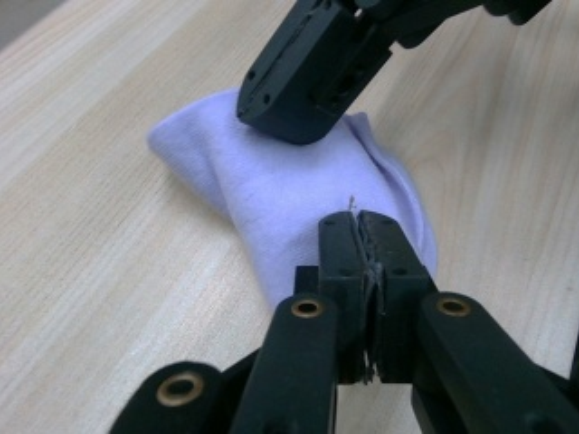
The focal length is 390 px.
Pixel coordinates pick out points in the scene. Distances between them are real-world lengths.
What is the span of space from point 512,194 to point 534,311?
4.5 cm

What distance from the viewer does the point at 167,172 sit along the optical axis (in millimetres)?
147

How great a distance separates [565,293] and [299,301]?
10.6cm

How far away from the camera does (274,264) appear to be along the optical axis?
99 millimetres

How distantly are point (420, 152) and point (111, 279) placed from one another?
0.388 feet

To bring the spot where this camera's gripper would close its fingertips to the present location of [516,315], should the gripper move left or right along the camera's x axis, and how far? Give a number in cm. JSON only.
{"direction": "right", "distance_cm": 5.3}

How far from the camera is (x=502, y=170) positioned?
14.5 centimetres

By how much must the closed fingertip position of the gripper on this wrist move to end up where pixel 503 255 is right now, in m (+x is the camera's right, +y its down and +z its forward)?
(0.054, 0.006, 0.017)

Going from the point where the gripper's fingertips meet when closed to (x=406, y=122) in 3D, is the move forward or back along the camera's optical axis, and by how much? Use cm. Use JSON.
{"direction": "forward", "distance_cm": 4.5}

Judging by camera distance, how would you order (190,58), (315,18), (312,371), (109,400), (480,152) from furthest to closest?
(190,58) > (480,152) > (109,400) > (315,18) > (312,371)

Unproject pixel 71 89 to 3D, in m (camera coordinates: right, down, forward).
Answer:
(-0.088, -0.052, 0.167)

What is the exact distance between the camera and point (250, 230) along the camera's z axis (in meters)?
0.102

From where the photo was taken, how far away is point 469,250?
131 mm

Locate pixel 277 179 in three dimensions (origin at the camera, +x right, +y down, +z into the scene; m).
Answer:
(-0.003, -0.010, 0.101)

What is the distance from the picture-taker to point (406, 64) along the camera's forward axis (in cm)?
17.3

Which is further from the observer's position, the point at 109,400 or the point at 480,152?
the point at 480,152

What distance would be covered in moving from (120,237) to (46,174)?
40 millimetres

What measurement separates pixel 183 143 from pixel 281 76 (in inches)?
1.32

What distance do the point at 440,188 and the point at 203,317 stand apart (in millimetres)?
94

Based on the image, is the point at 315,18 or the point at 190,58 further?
the point at 190,58

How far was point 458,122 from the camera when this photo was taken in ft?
0.516

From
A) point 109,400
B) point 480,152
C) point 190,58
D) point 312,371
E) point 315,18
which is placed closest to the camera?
point 312,371

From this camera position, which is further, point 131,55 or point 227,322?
point 131,55

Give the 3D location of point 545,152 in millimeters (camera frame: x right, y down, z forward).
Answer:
(103, -26, 149)

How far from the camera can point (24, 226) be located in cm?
13.8

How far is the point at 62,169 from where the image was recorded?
149 mm

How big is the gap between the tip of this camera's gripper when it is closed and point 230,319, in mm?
45
